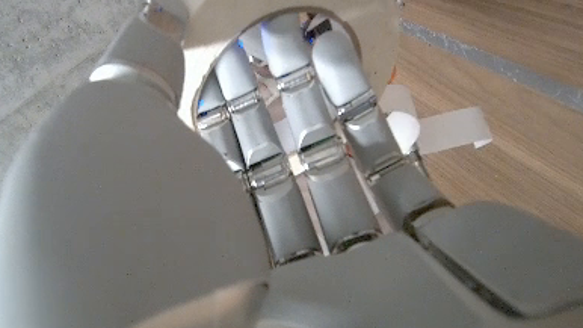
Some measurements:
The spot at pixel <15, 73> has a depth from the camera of 28.3 inches.
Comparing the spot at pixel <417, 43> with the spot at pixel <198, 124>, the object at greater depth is the spot at pixel <417, 43>.
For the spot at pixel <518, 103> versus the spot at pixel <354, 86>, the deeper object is the spot at pixel <518, 103>.
